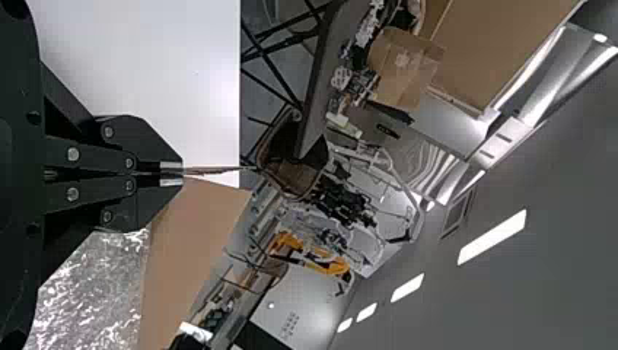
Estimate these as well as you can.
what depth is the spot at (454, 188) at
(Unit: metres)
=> 4.79
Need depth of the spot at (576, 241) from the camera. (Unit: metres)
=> 2.44
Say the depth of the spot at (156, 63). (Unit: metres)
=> 0.34
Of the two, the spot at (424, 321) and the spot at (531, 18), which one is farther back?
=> spot at (424, 321)
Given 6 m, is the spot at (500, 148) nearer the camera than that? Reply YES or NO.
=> YES
